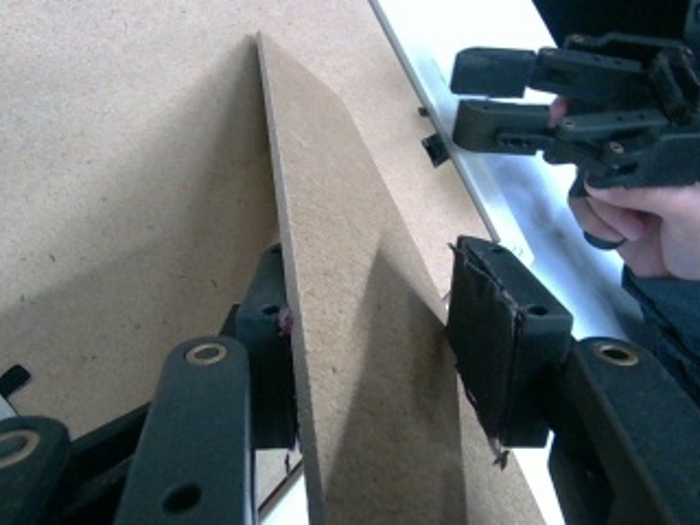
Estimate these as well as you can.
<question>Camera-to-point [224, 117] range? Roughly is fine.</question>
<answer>Approx. 182 millimetres</answer>
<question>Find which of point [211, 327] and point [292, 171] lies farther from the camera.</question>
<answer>Point [211, 327]</answer>
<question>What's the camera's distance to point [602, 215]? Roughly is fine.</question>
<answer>Approx. 272 millimetres</answer>
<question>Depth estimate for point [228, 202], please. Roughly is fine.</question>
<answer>Approx. 172 millimetres</answer>
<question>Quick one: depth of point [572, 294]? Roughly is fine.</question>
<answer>Approx. 326 millimetres</answer>
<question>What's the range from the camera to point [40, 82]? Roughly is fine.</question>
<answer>Approx. 147 millimetres</answer>
